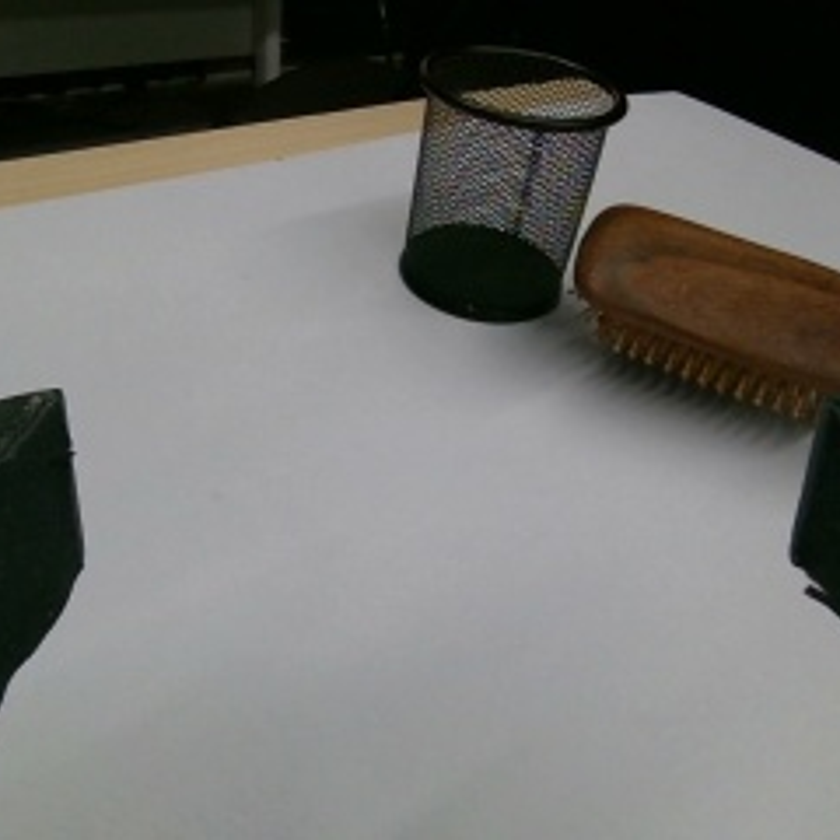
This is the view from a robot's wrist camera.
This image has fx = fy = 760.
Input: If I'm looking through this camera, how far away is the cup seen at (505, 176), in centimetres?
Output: 31.4 centimetres
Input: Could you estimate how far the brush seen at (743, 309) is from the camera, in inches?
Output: 11.6 inches
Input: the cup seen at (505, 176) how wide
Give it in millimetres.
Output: 75 millimetres
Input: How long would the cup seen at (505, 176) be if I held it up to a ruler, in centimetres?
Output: 12.6 centimetres
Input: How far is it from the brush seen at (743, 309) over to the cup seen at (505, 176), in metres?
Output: 0.108 metres
